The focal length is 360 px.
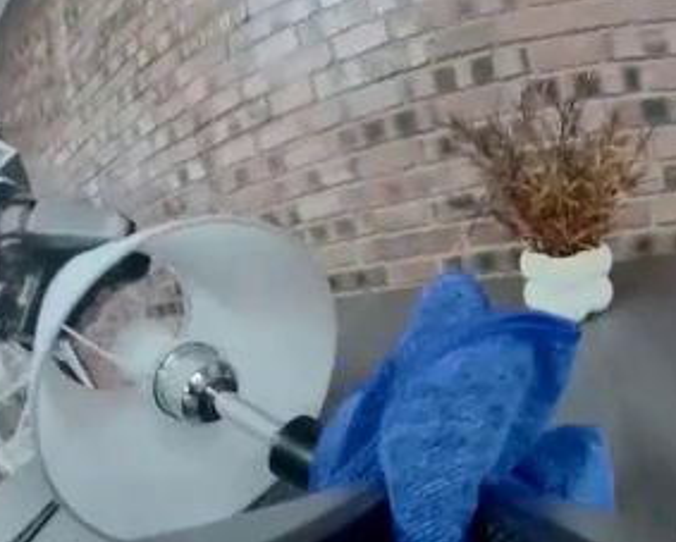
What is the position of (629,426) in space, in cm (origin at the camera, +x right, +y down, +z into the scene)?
(20.5, 11.1, 18.9)

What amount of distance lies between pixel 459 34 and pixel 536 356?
0.666 metres

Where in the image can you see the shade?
[173, 356]

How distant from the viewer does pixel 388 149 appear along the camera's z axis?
0.700 m

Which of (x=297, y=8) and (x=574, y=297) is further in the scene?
(x=297, y=8)

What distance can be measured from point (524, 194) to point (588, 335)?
167mm

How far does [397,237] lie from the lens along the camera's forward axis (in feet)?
2.466

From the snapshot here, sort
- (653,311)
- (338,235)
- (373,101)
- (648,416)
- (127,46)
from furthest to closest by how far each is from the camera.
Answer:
(127,46), (338,235), (373,101), (653,311), (648,416)

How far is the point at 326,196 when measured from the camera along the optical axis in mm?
802

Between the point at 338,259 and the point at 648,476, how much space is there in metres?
0.736

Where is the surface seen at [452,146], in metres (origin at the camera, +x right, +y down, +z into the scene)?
(0.206, -0.237, 0.637)

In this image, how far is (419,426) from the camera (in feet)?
0.312

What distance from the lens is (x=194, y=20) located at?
823 millimetres

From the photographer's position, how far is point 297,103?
2.504ft

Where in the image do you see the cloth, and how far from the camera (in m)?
(462, 397), 0.096 m

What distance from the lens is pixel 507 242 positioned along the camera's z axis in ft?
2.104

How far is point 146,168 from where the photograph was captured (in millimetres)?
1063

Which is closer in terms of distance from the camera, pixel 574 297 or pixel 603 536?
pixel 603 536

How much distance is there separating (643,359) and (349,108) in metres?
0.670
